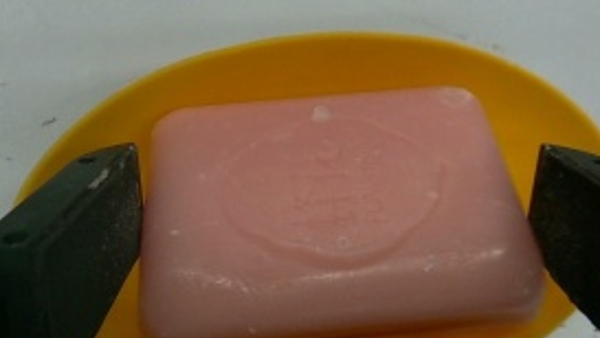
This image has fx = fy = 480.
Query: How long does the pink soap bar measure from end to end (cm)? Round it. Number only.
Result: 7
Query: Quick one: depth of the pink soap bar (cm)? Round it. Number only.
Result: 10
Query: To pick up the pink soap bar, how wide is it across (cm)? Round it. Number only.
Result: 5
